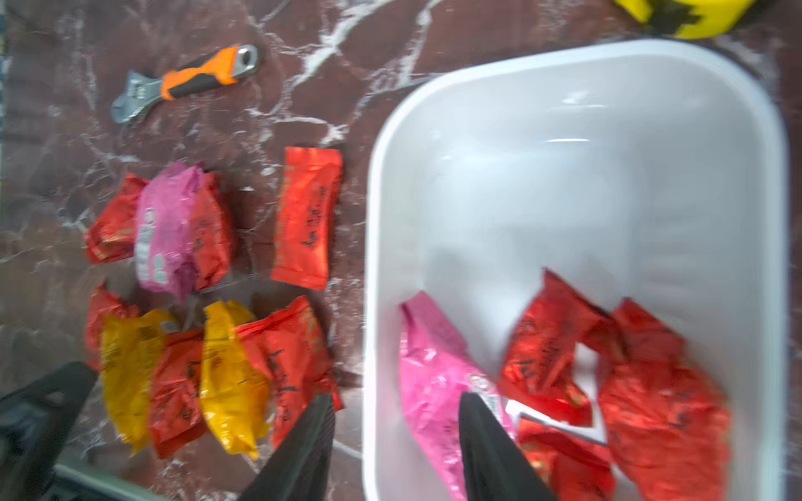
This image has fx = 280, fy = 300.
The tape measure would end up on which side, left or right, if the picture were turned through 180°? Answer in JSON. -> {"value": "left"}
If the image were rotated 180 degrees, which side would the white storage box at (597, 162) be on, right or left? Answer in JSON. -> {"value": "left"}
